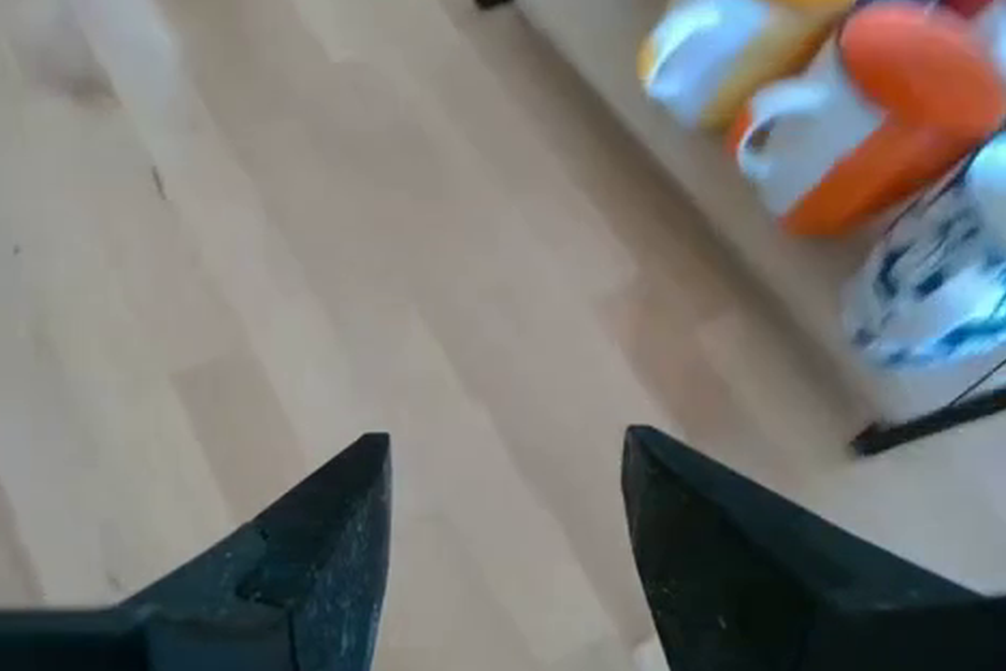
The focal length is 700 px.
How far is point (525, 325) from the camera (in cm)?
41.8
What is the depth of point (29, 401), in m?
0.367
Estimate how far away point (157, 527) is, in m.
0.349
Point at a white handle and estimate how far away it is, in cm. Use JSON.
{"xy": [794, 97], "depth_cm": 33.6}
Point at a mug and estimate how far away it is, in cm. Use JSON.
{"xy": [852, 132], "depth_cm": 32.9}
